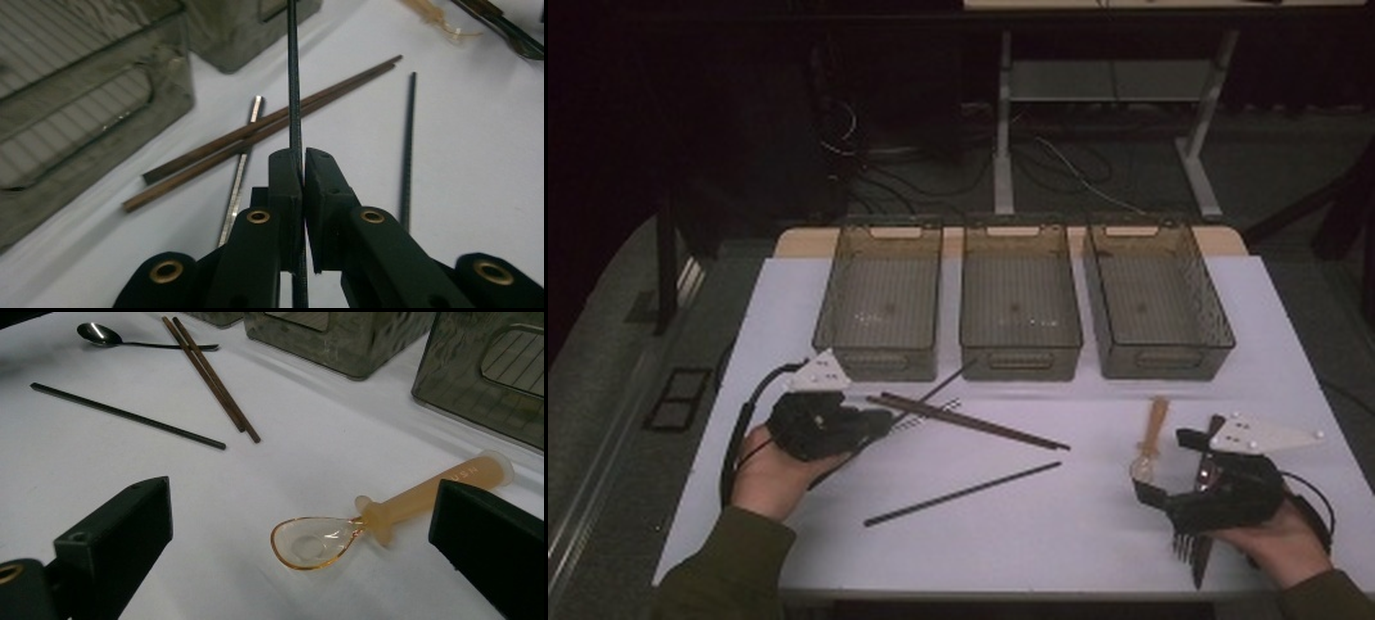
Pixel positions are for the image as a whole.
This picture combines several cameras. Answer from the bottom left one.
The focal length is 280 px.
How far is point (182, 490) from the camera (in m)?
0.175
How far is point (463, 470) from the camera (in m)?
0.144
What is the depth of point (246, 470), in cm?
18.0
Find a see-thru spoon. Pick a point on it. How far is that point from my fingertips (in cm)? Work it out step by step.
Where the fingertips would meet: pixel (293, 482), depth ≈ 11.2 cm
See-thru spoon: pixel (334, 537), depth ≈ 14.1 cm
Forward = object depth - fingertip depth = 14.1 - 11.2 = 2.9 cm
Right of the fingertips ≈ 2.3 cm
Down from the fingertips ≈ 2.9 cm
Straight-line distance = √(forward² + right² + down²) = √(2.9² + 2.3² + 2.9²) = 4.7 cm
